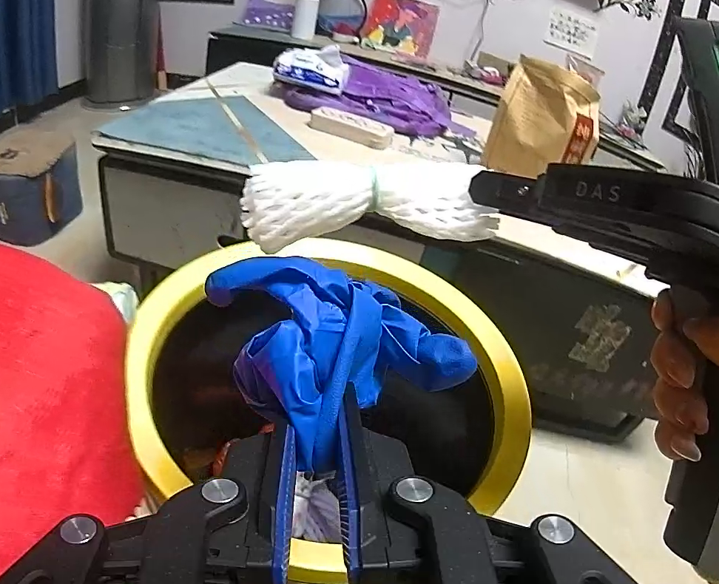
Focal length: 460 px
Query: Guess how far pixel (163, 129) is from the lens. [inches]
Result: 28.5 in.
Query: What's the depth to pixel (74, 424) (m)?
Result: 0.152 m.
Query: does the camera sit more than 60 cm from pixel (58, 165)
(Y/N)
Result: Y.
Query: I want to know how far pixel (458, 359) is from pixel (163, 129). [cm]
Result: 76.7 cm.
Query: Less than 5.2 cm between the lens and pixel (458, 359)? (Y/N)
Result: N.
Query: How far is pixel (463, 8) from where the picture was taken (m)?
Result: 1.712 m.
